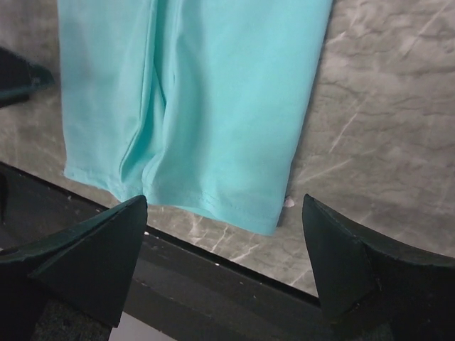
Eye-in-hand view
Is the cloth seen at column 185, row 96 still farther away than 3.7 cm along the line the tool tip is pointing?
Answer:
Yes
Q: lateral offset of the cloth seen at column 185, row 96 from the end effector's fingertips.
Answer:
Left by 3.0 cm
